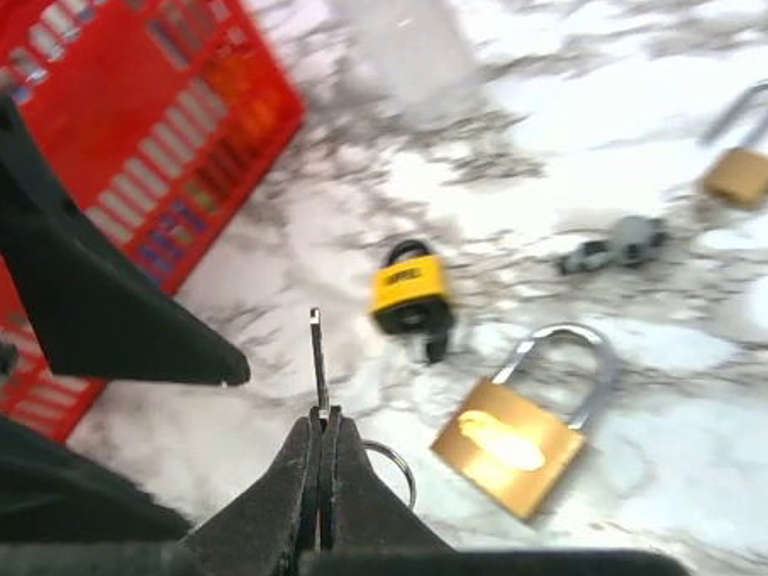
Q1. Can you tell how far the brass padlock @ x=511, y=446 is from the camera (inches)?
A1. 12.9

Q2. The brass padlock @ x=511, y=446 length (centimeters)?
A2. 10.1

